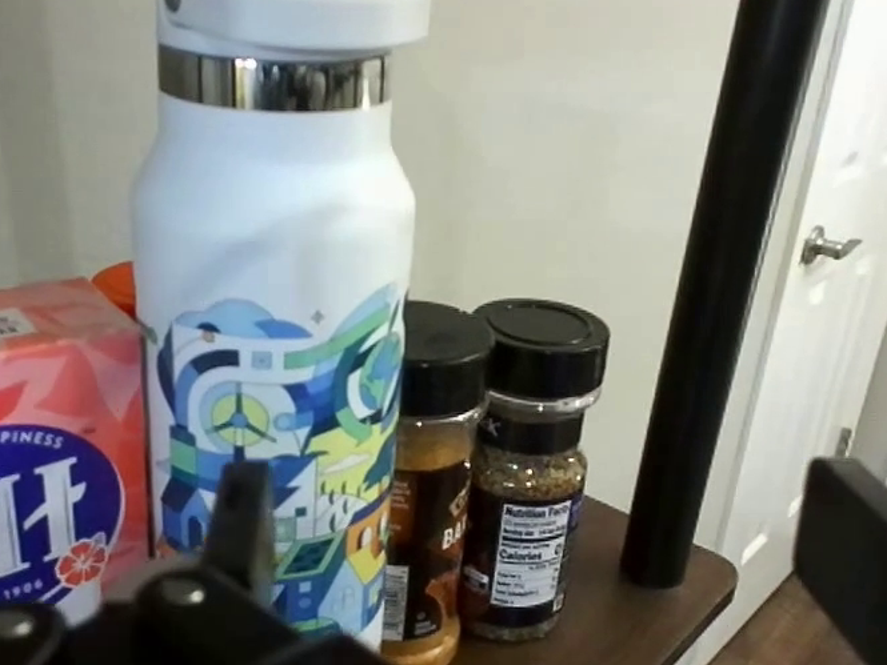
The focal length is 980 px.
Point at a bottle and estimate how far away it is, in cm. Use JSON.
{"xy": [551, 336], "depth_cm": 35.8}
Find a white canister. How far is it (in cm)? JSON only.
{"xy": [274, 192], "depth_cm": 23.2}
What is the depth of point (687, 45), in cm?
111.8
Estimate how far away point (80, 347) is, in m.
0.249
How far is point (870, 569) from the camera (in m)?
0.139
